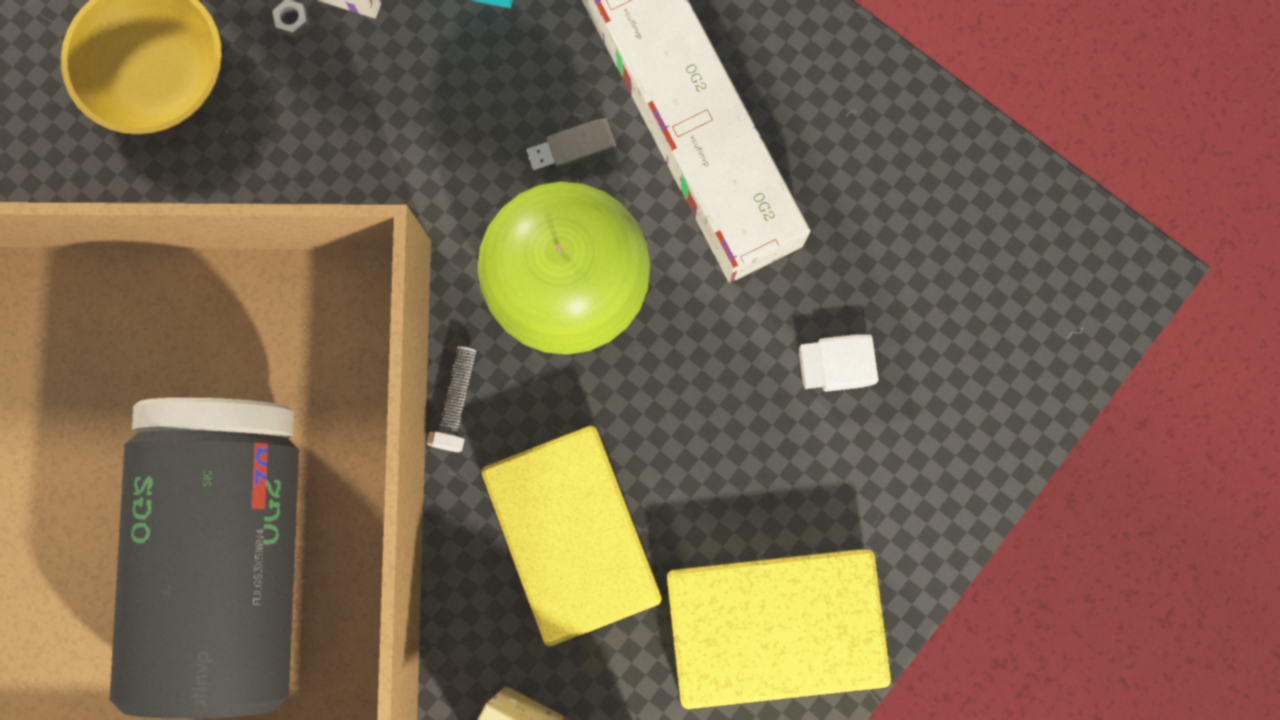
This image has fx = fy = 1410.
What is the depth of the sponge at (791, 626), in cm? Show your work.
True size ≈ 10.0 cm
Edges: (674, 640), (881, 617)
Size in pixels = √((881 - 674)² + (640 - 617)²) = 208 px
Distance from the camera = focal length · true size / size in pixels = 1410 · 10.0 / 208 = 67.8 cm
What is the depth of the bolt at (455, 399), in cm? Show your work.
True size ≈ 5.2 cm
Edges: (443, 448), (468, 348)
Size in pixels = √((468 - 443)² + (448 - 348)²) = 103 px
Distance from the camera = focal length · true size / size in pixels = 1410 · 5.2 / 103 = 71.2 cm
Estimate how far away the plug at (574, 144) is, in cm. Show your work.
True size ≈ 4.5 cm
Edges: (530, 160), (611, 132)
Size in pixels = √((611 - 530)² + (160 - 132)²) = 86 px
Distance from the camera = focal length · true size / size in pixels = 1410 · 4.5 / 86 = 73.8 cm
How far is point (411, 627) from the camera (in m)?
0.683
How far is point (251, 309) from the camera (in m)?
0.727
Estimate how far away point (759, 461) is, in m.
0.718
